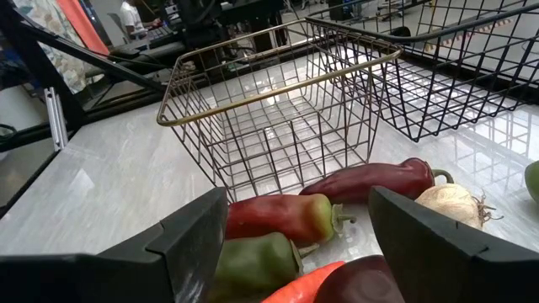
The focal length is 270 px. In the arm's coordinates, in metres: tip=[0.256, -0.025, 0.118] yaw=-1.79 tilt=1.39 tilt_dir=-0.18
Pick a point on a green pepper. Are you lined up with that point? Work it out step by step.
Green pepper: pixel (258, 264)
Going straight down, the gripper lands: below the picture
Offset right in the picture: about -0.041 m
Offset up in the picture: about 0.047 m
Picture right, in the arm's axes = (cos(yaw), sin(yaw)) = (cos(-1.79), sin(-1.79)) = (-0.217, -0.976)
Picture up, in the arm's axes = (-sin(yaw), cos(yaw)) = (0.976, -0.217)
Move = offset right * picture right + offset up * picture up = -0.041 * (-0.217, -0.976) + 0.047 * (0.976, -0.217) = (0.055, 0.030) m
Goal = tip + move = (0.256, -0.025) + (0.055, 0.030) = (0.311, 0.005) m
Length of the move = sqrt(0.055^2 + 0.030^2) = 0.063 m
Lined up (within 0.02 m)? 0.063 >= 0.02, so no
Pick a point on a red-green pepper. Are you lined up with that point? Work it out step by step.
Red-green pepper: pixel (408, 177)
Going straight down, the gripper lands: below the picture
Offset right in the picture: about 0.093 m
Offset up in the picture: about 0.108 m
Picture right, in the arm's axes = (cos(yaw), sin(yaw)) = (cos(-1.79), sin(-1.79)) = (-0.217, -0.976)
Picture up, in the arm's axes = (-sin(yaw), cos(yaw)) = (0.976, -0.217)
Move = offset right * picture right + offset up * picture up = 0.093 * (-0.217, -0.976) + 0.108 * (0.976, -0.217) = (0.085, -0.114) m
Goal = tip + move = (0.256, -0.025) + (0.085, -0.114) = (0.341, -0.139) m
Length of the move = sqrt(0.085^2 + (-0.114)^2) = 0.142 m
Lined up (within 0.02 m)? 0.142 >= 0.02, so no
